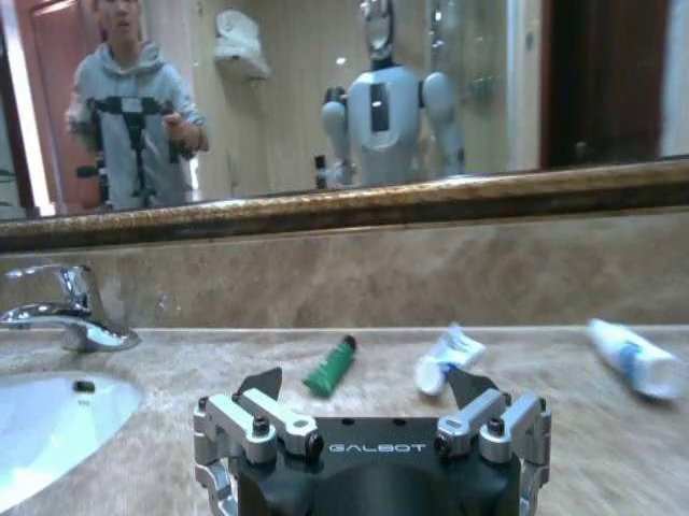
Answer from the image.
| d_depth(the surface at (x=273, y=131), the surface at (x=669, y=378)) | 2696 mm. |
| the surface at (x=194, y=316) observed depth | 661 mm. |
| lens-to-surface at (x=672, y=216) distance | 483 mm. |
| sensor-to-surface at (x=247, y=276) distance | 627 mm. |
| Distance (the surface at (x=669, y=378), the surface at (x=672, y=216)) | 236 mm. |
| range to the surface at (x=402, y=321) | 579 mm. |
